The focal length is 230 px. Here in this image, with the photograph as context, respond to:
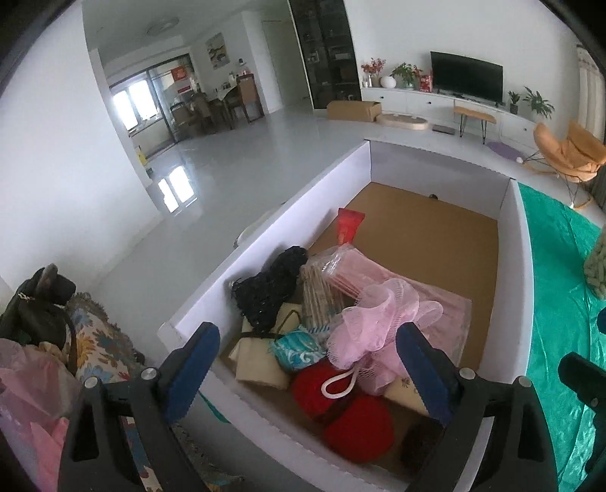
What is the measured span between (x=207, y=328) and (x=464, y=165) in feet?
1.51

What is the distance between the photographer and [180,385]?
61 millimetres

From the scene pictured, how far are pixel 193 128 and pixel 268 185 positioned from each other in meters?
3.08

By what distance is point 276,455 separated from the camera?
125 millimetres

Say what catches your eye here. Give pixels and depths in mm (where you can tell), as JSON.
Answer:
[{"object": "teal pouch", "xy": [299, 350], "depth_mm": 212}, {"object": "pink mesh bath pouf", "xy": [378, 321]}, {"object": "red packet", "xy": [350, 225], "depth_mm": 367}, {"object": "pink plastic bag", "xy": [30, 397]}, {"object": "white-walled box", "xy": [519, 265]}, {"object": "black bag", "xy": [34, 306]}]

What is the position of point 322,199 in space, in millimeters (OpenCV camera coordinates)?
(24, -94, 356)

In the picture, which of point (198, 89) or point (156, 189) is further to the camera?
point (198, 89)

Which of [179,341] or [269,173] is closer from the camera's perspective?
[179,341]

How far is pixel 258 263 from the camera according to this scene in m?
0.28

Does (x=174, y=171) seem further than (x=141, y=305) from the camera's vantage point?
Yes

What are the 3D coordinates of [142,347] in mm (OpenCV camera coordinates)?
(-923, 493, 997)

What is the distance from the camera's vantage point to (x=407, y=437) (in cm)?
17.1

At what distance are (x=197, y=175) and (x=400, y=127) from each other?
2363 mm

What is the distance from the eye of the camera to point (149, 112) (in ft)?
9.90

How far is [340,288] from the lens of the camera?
24.2 centimetres

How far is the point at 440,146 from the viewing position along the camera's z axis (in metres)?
1.79

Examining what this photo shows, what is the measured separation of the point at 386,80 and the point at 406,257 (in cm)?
301.2

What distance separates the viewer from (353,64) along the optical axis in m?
2.20
